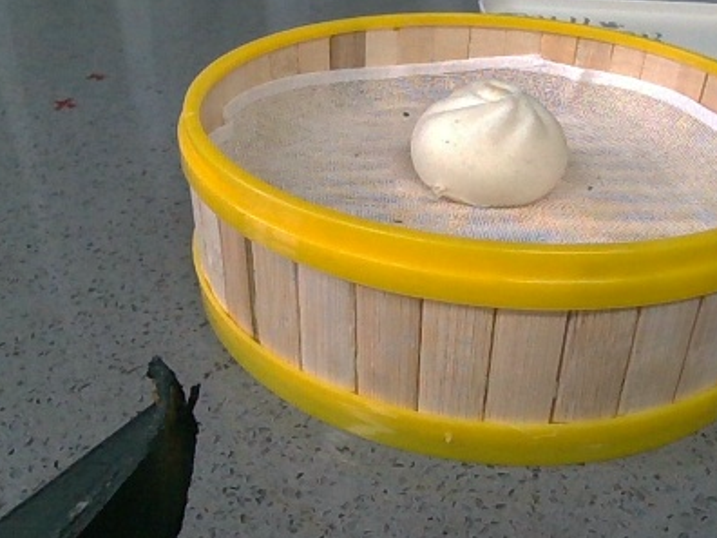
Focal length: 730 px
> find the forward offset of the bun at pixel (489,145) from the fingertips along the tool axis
Counting only the direction the gripper points, the bun at pixel (489,145) is ahead of the jaw tips by 165 millimeters.
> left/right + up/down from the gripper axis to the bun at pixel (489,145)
To center the bun at pixel (489,145) on the tool axis, the gripper moves 14 millimeters to the right and 21 millimeters down.
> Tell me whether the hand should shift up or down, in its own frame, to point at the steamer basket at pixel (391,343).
To aim directly at the steamer basket at pixel (391,343), the end effector must shift, in its own frame, down.
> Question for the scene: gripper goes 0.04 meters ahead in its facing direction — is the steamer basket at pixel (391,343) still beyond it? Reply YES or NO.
YES
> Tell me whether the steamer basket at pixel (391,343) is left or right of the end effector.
Measured against the claw, the steamer basket at pixel (391,343) lies left.
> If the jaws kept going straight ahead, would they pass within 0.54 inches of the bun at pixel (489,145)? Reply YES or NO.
NO
